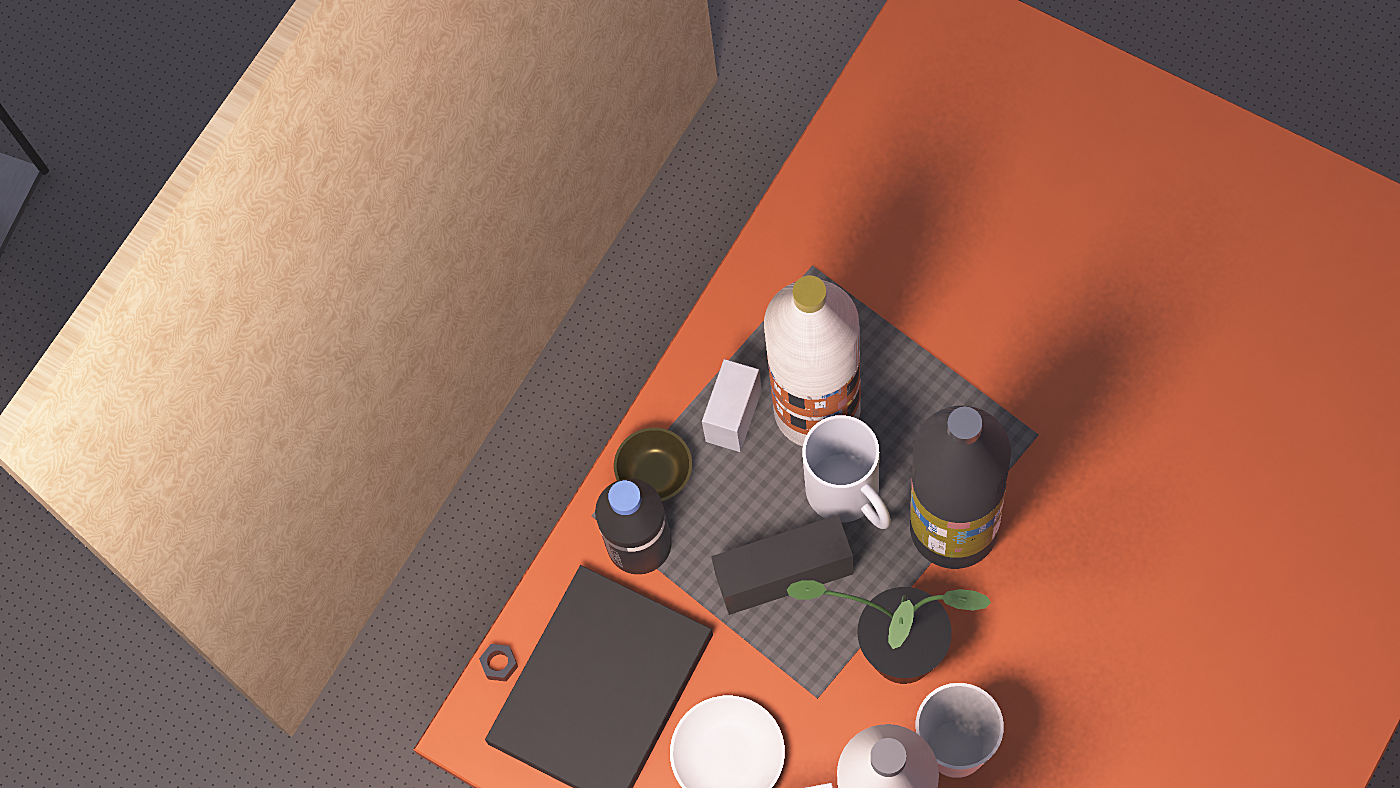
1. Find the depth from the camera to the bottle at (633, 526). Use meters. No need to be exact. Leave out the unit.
2.4
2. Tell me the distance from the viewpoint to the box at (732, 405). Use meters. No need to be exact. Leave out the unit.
2.5
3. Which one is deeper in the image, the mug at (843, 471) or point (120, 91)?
point (120, 91)
